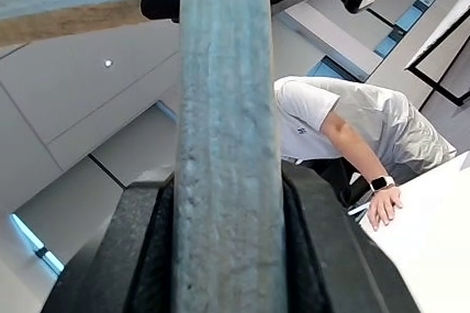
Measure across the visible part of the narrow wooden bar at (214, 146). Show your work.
Actual span: about 2.2 cm
Edge pixels: (178, 146), (278, 146)
Apparent span = 278 - 178 = 100 px
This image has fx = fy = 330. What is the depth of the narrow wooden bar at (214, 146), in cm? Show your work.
Depth = focal length * actual span / apparent span = 330 * 2.2 / 100 = 7.3 cm
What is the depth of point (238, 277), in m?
0.065
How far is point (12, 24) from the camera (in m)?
0.112
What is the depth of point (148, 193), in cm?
6.9
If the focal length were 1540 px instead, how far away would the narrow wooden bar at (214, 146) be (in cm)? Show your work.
Depth = focal length * actual span / apparent span = 1540 * 2.2 / 100 = 33.9 cm
